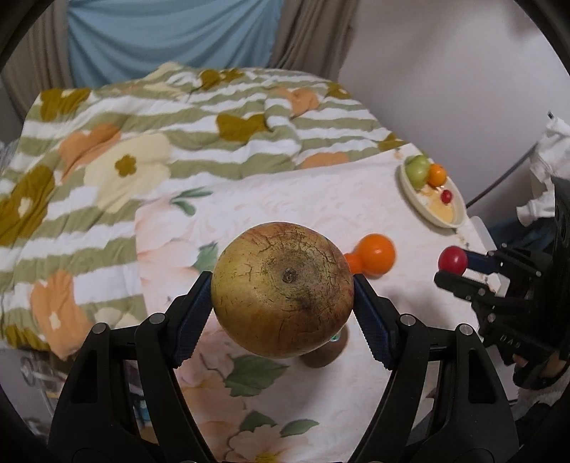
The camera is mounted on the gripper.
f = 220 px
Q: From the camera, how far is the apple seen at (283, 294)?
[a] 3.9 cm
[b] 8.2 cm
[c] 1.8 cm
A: b
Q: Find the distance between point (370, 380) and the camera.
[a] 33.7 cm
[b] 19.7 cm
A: b
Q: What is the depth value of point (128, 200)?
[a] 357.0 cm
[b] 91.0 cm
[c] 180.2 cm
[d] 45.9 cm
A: d
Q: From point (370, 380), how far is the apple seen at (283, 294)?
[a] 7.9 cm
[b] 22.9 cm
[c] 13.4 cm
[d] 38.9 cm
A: b
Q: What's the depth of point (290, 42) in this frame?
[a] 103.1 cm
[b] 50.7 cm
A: a
